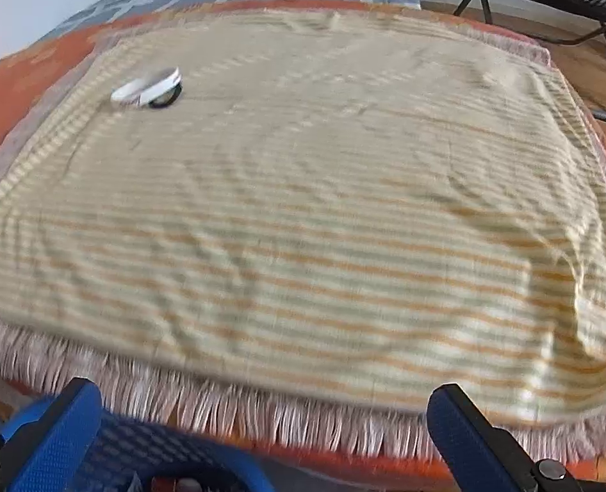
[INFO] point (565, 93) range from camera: 14 inches.
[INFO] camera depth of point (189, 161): 11 inches.
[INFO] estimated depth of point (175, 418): 7 inches.
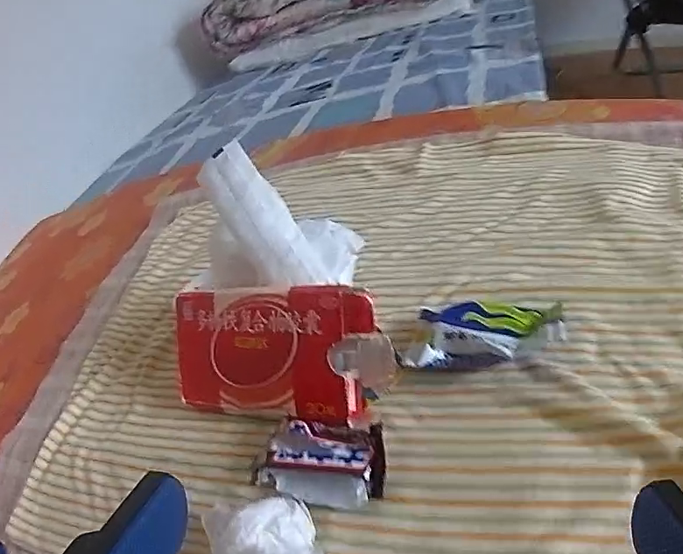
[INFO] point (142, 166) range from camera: 42 inches.
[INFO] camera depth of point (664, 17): 32 inches.
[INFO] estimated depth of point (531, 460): 10 inches.
